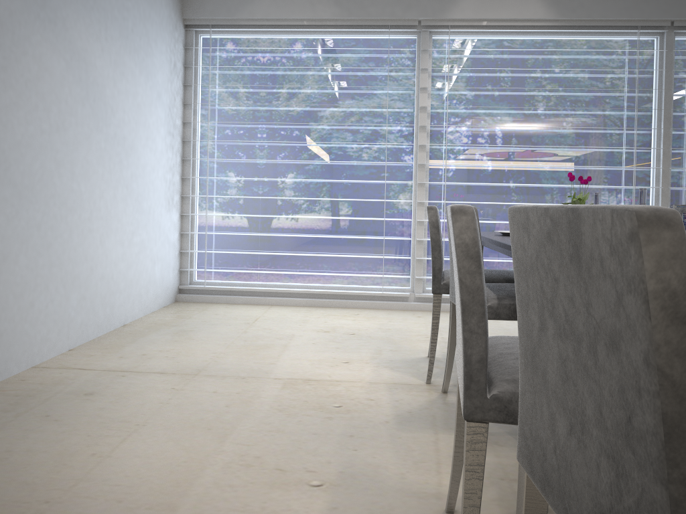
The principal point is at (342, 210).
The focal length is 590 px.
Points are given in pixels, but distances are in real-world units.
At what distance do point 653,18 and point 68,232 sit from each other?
403cm

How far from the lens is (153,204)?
396 centimetres

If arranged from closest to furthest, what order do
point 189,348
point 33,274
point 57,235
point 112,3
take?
point 33,274, point 57,235, point 189,348, point 112,3

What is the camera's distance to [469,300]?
41.3 inches

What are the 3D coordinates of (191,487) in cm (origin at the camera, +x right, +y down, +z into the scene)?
(-40, 73, 156)

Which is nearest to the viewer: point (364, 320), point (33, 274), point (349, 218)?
point (33, 274)

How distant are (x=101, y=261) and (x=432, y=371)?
6.22 ft

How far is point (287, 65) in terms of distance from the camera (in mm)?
4527

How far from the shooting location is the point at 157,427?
1967mm

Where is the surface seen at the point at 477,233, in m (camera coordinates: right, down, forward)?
(0.24, 0.04, 1.06)

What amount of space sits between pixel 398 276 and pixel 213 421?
2.50 meters

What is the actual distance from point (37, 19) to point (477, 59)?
2986 millimetres

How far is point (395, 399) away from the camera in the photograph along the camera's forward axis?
7.56 feet

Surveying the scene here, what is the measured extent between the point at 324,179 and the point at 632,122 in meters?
2.30

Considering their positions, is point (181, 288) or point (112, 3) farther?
point (181, 288)

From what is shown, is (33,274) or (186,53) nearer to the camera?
(33,274)

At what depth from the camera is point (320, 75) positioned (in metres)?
4.51

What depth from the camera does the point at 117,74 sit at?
3386 mm

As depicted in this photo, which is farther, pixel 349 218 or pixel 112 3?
pixel 349 218

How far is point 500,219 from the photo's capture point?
174 inches

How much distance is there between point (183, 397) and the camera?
227 cm

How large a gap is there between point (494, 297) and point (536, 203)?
248 centimetres

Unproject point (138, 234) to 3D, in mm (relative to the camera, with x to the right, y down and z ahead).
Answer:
(-1288, 152, 3726)
